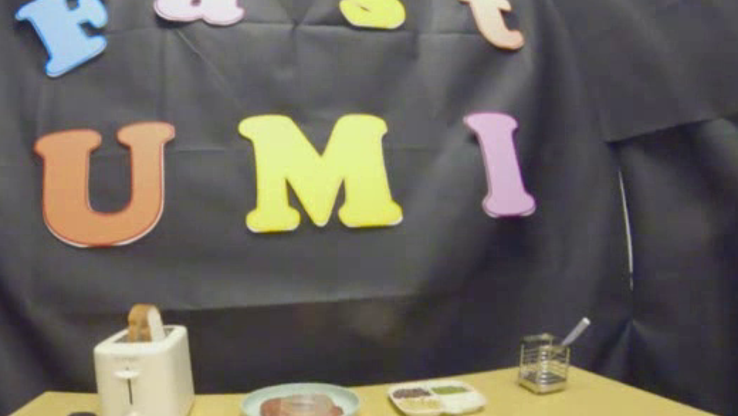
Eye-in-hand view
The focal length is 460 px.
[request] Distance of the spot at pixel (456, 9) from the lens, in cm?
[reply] 125.5cm
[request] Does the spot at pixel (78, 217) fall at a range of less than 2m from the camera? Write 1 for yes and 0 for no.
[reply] 1
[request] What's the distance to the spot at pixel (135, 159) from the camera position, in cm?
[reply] 89.5cm
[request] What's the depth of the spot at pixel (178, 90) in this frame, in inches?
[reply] 38.1in
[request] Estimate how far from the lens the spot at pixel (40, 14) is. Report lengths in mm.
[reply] 927mm
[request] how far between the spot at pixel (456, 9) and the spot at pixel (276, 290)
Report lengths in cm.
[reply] 105.1cm
